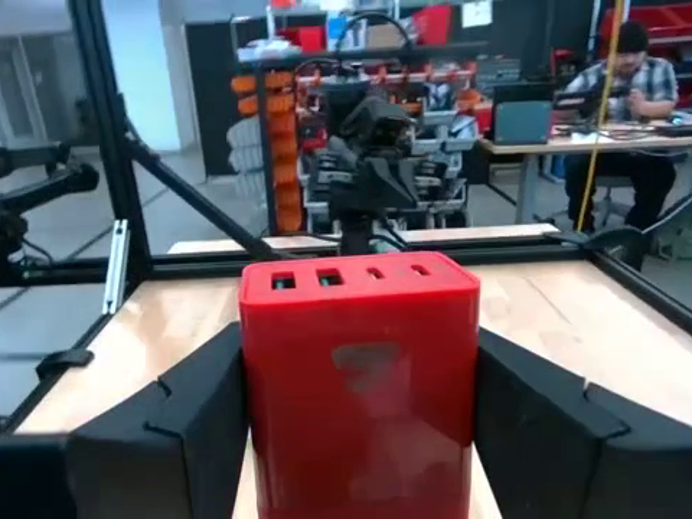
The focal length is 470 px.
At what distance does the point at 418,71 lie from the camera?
2122 mm

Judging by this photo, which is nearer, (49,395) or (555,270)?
(49,395)

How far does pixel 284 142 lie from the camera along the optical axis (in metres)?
2.466

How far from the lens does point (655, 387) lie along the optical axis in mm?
474

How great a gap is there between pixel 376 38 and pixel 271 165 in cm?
83.9

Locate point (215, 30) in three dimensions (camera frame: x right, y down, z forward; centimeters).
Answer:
(-96.1, -167.8, 336.3)

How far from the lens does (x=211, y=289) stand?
0.715 m

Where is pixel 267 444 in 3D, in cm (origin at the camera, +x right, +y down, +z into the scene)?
(-1.5, 3.5, 8.7)

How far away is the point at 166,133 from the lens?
4609mm

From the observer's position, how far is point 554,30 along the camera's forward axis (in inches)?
143.36

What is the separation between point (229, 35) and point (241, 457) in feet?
12.343

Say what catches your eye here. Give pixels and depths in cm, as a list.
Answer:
- red block (359,366): 8.6 cm

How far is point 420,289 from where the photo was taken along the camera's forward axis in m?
0.085

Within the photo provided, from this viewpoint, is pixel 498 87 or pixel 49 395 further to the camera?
pixel 498 87

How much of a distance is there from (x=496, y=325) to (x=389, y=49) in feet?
5.903

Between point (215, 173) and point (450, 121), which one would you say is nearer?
point (450, 121)

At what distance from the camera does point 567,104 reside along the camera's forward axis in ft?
7.968

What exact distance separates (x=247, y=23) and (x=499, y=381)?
12.185ft
